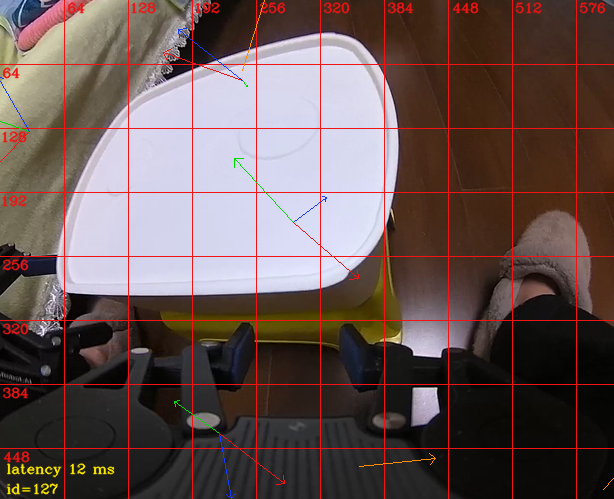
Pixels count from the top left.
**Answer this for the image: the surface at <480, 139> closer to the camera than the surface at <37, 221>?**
no

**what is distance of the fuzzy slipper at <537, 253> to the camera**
roughly 258 millimeters

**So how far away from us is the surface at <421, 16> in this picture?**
roughly 701 millimeters

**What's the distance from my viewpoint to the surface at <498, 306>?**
roughly 295 millimeters

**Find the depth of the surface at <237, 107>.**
roughly 231 millimeters

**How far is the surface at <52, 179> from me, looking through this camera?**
roughly 380 millimeters

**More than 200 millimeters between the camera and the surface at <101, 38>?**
yes

